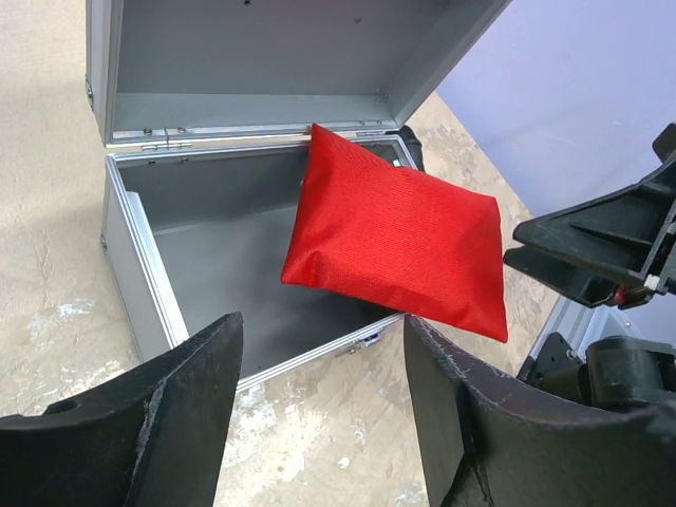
**Is point (520,369) at less than 100 centimeters from the camera? (yes/no)**
yes

**Tell me the distance from the viewpoint to point (456,117).**
Roughly 70.8 centimeters from the viewpoint.

**Which is closer to the camera if you compare point (581,210) and point (152,213)?**
Point (581,210) is nearer the lens.

**Say the depth of point (120,287).**
It's roughly 32.1 centimeters from the lens.

**What's the depth of point (350,326) in this frame?**
Point (350,326) sits about 42.0 centimeters away.

**Looking at this photo, what's the depth of point (320,278)?**
About 27.1 centimeters from the camera.

**Judging from the image, how far is point (350,326) from point (320,278)?**
The distance is about 16.1 centimeters.

**Work out how far point (456,117) is from point (120,287).**
They're about 59.6 centimeters apart.

